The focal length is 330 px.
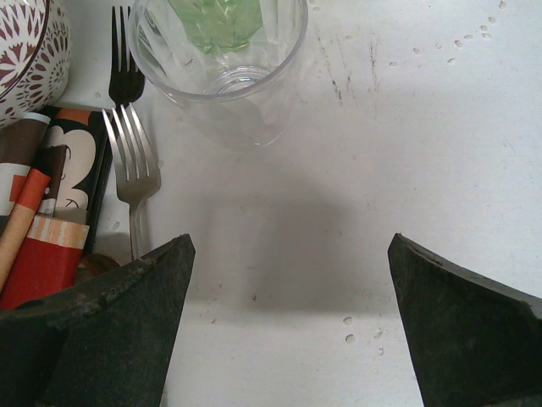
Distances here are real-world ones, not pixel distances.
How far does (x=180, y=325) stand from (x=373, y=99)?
0.17m

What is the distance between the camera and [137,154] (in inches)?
7.93

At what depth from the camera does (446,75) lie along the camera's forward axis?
20.0 centimetres

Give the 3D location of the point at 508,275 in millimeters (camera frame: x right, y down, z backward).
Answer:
(122, 37, -169)

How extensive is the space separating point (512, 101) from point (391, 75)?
7.1 centimetres

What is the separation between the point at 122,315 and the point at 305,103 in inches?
6.36

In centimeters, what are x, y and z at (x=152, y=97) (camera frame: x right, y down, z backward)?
(-7.7, -7.0, -21.5)

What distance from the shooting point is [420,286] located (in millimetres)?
114

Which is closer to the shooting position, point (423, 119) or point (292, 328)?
point (292, 328)

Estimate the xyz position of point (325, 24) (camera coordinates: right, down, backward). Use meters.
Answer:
(0.036, -0.119, -0.216)

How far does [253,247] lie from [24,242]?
12.4 centimetres

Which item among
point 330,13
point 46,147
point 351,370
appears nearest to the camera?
point 351,370

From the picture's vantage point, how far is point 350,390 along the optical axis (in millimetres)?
163

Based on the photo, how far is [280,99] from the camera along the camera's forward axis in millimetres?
169

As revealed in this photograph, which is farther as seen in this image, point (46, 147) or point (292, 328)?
point (46, 147)

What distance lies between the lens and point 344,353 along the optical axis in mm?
167

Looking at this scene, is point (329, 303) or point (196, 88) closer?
point (329, 303)

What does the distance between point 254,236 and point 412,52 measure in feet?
0.49

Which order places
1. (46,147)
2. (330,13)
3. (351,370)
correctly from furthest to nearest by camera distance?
(330,13) → (46,147) → (351,370)

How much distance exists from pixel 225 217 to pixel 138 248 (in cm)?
5.3

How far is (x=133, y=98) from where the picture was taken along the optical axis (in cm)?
21.3

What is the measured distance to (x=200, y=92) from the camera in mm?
211

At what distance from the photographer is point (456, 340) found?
91 mm
